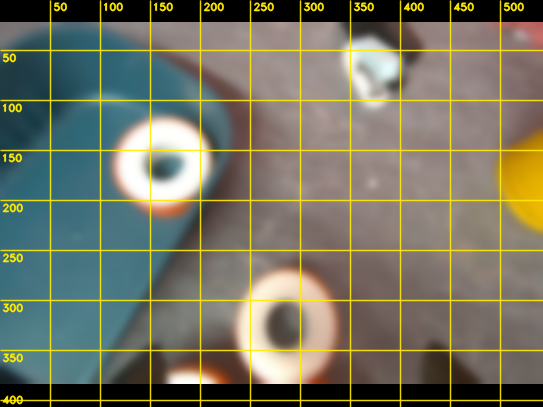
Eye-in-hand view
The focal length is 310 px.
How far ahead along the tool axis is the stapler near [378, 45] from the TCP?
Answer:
roughly 25.9 centimetres
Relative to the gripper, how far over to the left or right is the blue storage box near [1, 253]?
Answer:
20.6 centimetres left
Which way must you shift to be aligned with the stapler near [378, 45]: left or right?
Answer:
right
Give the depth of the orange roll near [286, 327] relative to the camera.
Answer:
roughly 23.5 centimetres
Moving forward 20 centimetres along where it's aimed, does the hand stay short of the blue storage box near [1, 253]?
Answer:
nope
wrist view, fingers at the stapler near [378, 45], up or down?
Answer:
up
